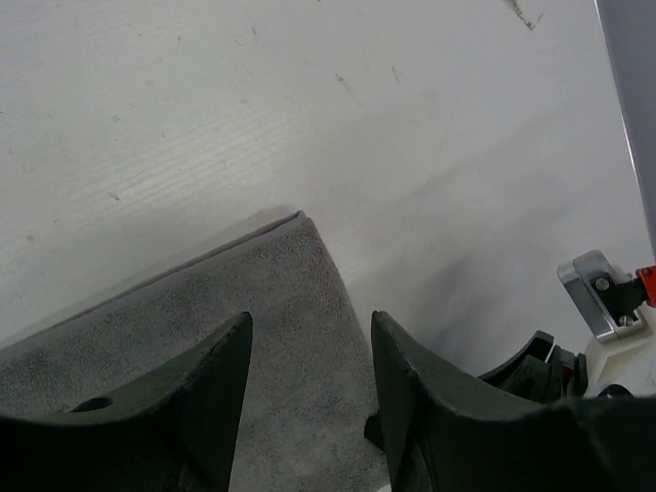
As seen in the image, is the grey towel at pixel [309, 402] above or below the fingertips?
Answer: Below.
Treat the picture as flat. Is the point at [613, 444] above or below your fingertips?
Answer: Below.
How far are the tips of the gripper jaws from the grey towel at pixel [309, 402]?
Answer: 0.126 meters.
